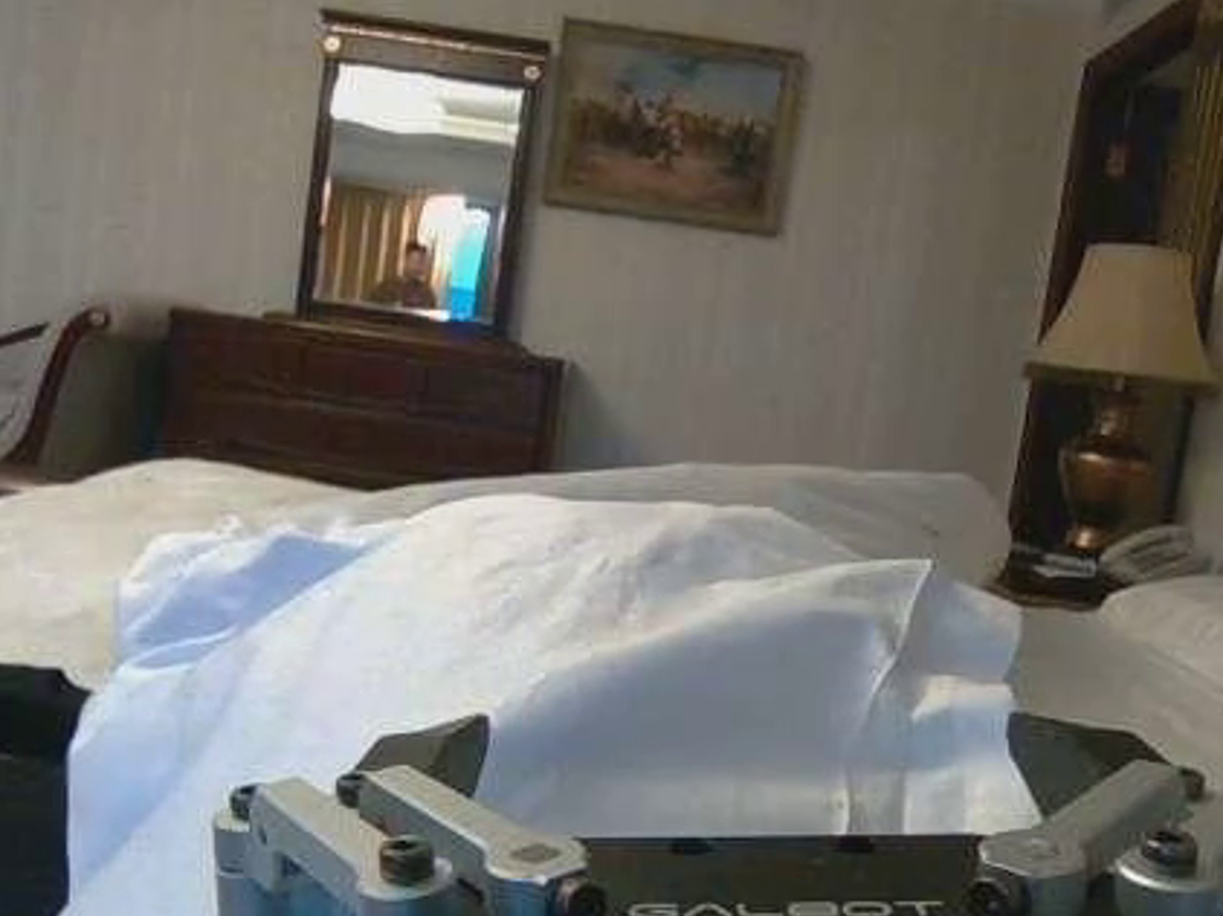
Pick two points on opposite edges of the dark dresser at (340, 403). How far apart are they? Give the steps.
Real size ~ 111.4 cm
Opposite edges: (170, 391), (555, 420)
Size in the image = sqrt((555 - 170)**2 + (420 - 391)**2) = 386 px
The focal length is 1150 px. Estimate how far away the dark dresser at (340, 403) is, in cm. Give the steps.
Distance from the camera = focal length * real size / size in the image = 1150 * 111.4 / 386 = 331.9 cm
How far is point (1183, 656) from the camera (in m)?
1.701
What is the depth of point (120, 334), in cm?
314.0
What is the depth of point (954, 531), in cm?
144.8
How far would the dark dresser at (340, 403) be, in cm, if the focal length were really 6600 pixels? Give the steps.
Distance from the camera = focal length * real size / size in the image = 6600 * 111.4 / 386 = 1904.8 cm
